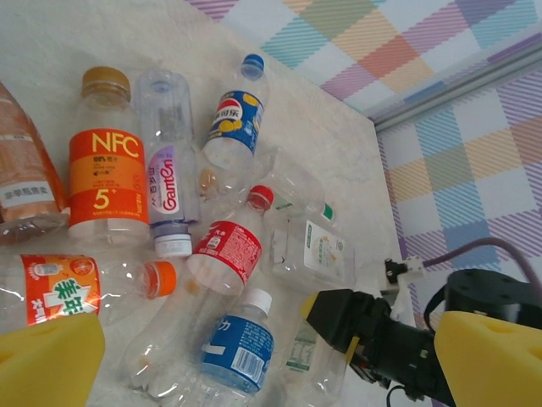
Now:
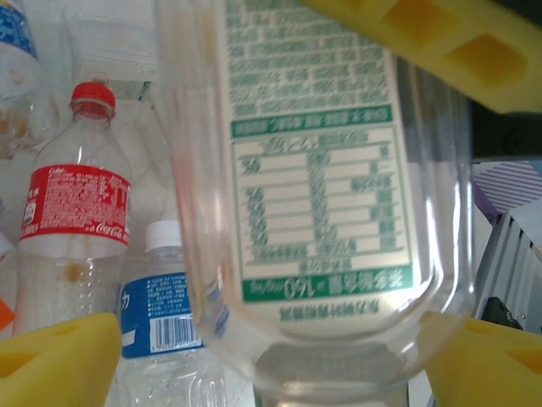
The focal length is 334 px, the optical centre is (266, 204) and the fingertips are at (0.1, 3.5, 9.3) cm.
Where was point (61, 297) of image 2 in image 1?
[185, 300]
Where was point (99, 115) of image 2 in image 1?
[259, 206]
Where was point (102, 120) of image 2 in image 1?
[259, 210]
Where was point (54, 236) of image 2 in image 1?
[223, 264]
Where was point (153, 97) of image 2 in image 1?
[291, 215]
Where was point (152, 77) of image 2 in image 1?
[295, 202]
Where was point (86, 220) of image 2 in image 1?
[241, 266]
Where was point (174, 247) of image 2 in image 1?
[263, 311]
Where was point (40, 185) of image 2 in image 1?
[226, 231]
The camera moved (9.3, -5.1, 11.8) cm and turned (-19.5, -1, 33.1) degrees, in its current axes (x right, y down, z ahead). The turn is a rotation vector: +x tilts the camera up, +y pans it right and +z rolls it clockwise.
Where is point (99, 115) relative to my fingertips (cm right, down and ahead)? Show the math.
In image 1: (259, 206)
Lens distortion: small
With the camera's turn undone = (259, 206) rotated by (19.5, 1, -33.1) degrees = (233, 97)
Disparity in x = 233 − 99 = 134 px
Pixels from centre = 233 − 266 = -33 px
Depth = (focal length × move right − pixels from centre × move ahead) / disparity = (334 × 9.3 − (-33) × 11.8) / 134 = (3106.2 − (-389.4)) / 134 = 3495.6 / 134 = 26.1 cm
Right of the camera ≈ -13.2 cm
Down from the camera ≈ -7.0 cm
Offset = (right, down, depth) − fingertips = (-13.2, -7.0, 26.1) − (0.1, 3.5, 9.3) = (-13.3, -10.5, 16.8) cm
Is that point where the fingertips would close? no
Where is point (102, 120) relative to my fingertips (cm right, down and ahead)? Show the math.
In image 1: (259, 210)
Lens distortion: small
With the camera's turn undone = (259, 210) rotated by (19.5, 1, -33.1) degrees = (236, 100)
Disparity in x = 236 − 102 = 134 px
Pixels from centre = 236 − 266 = -30 px
Depth = (focal length × move right − pixels from centre × move ahead) / disparity = (334 × 9.3 − (-30) × 11.8) / 134 = (3106.2 − (-354)) / 134 = 3460.2 / 134 = 25.8 cm
Right of the camera = (x − centre x) × depth / focal length = (102 − 266) × 25.8 / 334 = -12.7 cm
Down from the camera = (y − centre y) × depth / focal length = (120 − 204) × 25.8 / 334 = -6.5 cm
Offset = (right, down, depth) − fingertips = (-12.7, -6.5, 25.8) − (0.1, 3.5, 9.3) = (-12.8, -10.0, 16.5) cm
Is that point where the fingertips would close? no
